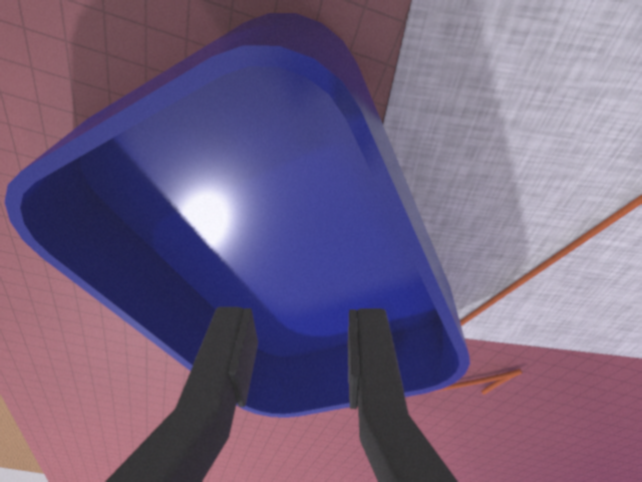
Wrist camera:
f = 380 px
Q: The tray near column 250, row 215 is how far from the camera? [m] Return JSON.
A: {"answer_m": 0.208}
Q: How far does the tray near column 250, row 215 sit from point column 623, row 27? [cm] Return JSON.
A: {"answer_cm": 18.0}
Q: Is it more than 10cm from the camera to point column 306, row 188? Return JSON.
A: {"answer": true}
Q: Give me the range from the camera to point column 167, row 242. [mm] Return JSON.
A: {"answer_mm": 224}
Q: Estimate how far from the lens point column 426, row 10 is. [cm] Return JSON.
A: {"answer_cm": 14.3}
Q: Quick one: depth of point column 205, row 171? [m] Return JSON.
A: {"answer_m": 0.191}
